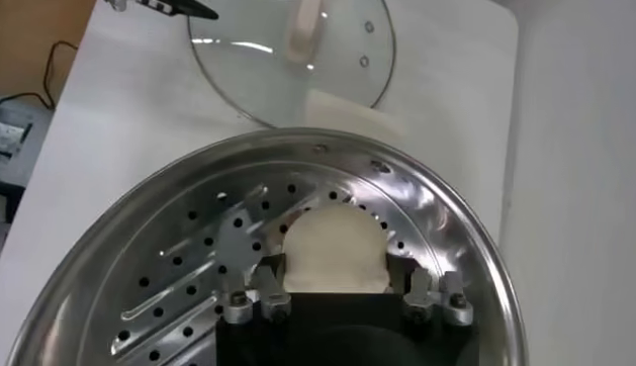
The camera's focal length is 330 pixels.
Input: Give me the range from the camera to point x=238, y=105. I need it in centimeters. Format: JSON
Output: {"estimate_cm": 40.8}
Input: From the camera's viewpoint, is point x=359, y=57 closer in than point x=162, y=128? Format: JSON
Output: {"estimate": false}
Input: camera to point x=572, y=177 longer than camera to point x=197, y=353? Format: JSON
Output: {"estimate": true}
Input: Range to point x=621, y=224 in centimeters? Format: JSON
Output: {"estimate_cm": 35.6}
Input: Give the 3D distance separating point x=359, y=57 and point x=572, y=177. I need it in centimeters. Format: JSON
Output: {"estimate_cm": 32.1}
Input: Find the depth of point x=200, y=77. I need it in centimeters. Format: JSON
Output: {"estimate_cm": 40.6}
Input: Point x=621, y=224 from point x=200, y=77, distance in centimeters? Format: JSON
Output: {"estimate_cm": 50.9}
